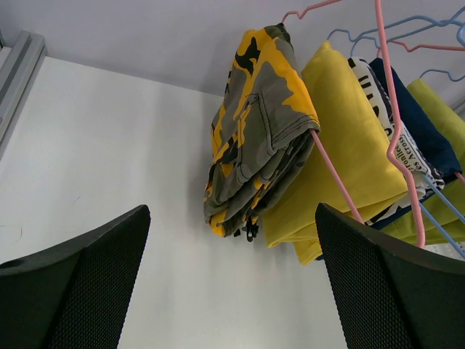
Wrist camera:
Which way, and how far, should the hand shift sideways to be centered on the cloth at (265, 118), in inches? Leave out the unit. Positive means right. 1.6
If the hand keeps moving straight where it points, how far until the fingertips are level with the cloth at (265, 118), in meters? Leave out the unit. 0.193
